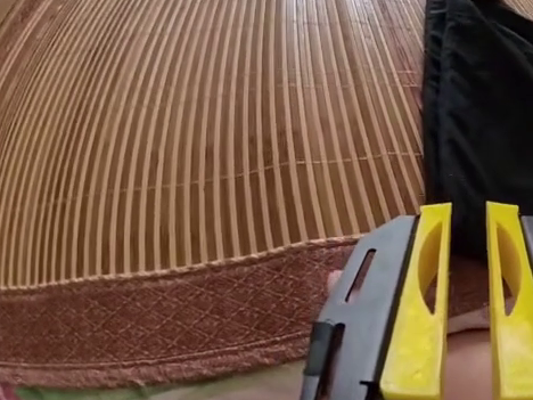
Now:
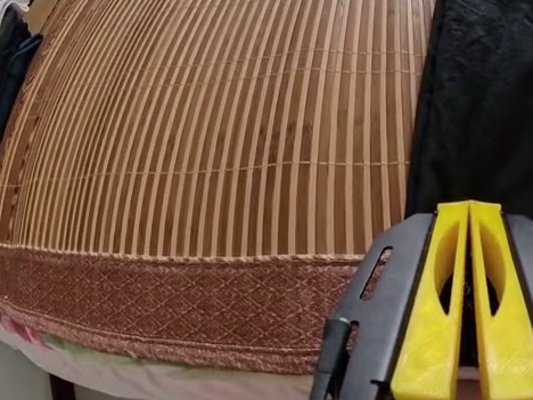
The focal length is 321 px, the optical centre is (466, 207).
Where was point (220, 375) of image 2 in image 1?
[242, 383]
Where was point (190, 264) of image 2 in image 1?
[196, 272]
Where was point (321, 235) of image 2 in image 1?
[329, 221]
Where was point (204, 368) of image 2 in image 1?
[224, 378]
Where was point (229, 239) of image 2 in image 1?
[235, 240]
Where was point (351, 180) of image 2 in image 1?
[345, 174]
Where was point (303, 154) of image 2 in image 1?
[297, 156]
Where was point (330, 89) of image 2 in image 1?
[309, 101]
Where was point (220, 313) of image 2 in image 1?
[238, 313]
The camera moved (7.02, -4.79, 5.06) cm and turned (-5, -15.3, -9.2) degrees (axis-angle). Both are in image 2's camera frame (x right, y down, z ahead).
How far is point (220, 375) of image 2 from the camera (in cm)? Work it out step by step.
Same point in image 1: (242, 383)
Lens distortion: too large to triangulate
Estimated depth ≈ 20.3 cm
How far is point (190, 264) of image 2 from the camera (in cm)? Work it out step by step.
Same point in image 1: (196, 272)
Lens distortion: too large to triangulate
Estimated depth ≈ 21.0 cm
